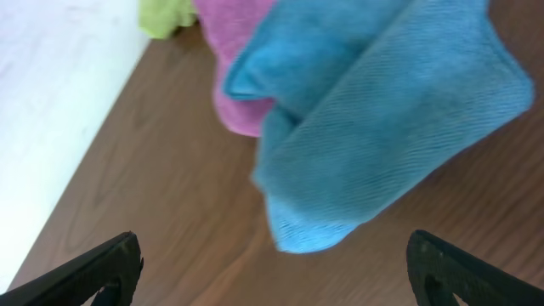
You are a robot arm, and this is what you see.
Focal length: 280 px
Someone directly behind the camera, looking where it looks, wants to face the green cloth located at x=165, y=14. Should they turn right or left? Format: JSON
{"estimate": "left"}
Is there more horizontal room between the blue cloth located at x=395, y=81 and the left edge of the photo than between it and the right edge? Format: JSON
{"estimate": "yes"}
